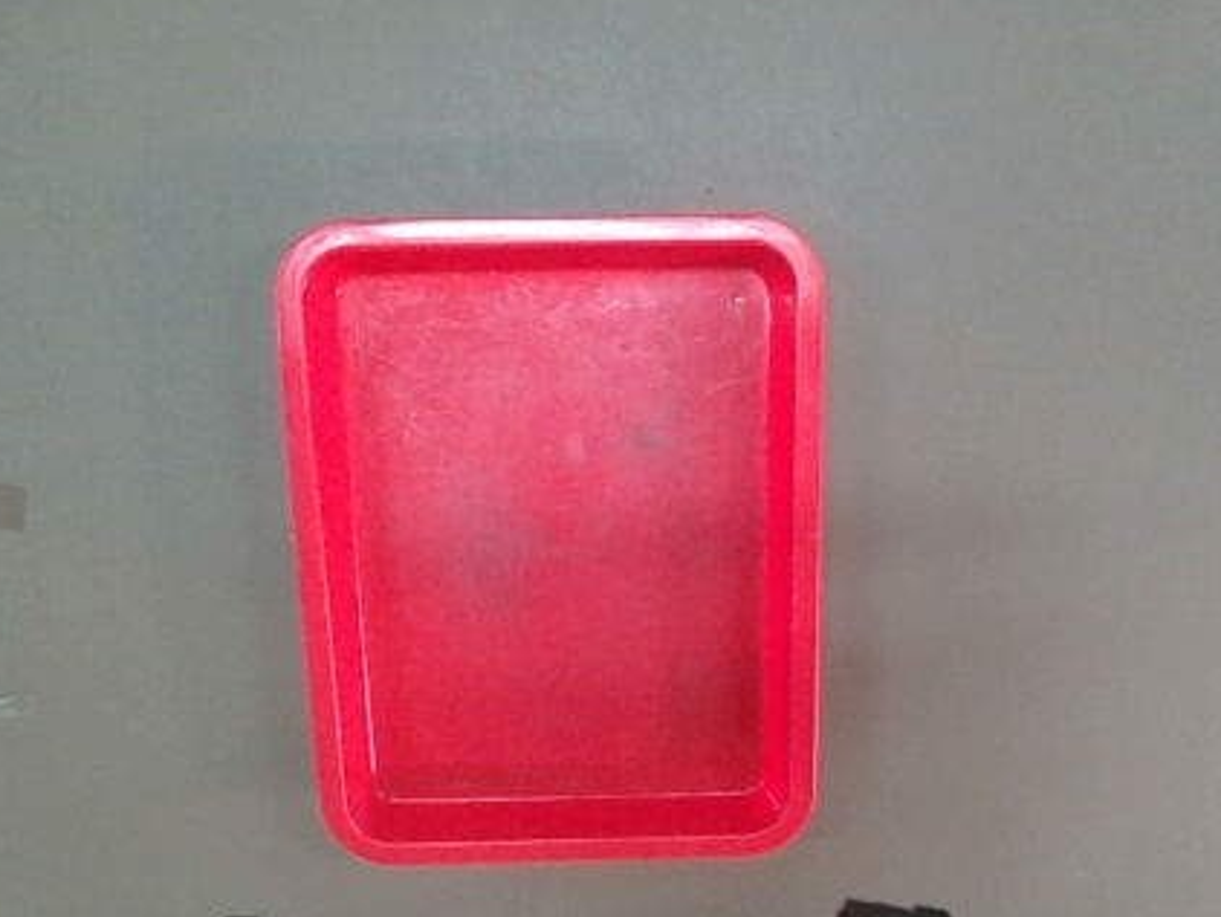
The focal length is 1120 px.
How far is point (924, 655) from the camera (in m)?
0.62
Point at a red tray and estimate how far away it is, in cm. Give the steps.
Location: (565, 533)
Endpoints: (549, 222), (560, 861)
Size in pixels = sqrt((560 - 549)^2 + (861 - 222)^2) = 639 px
Physical size: about 33.3 cm
Depth = focal length * physical size / size in pixels = 1120 * 33.3 / 639 = 58.4 cm
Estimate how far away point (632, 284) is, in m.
0.57
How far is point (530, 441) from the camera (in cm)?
58.3
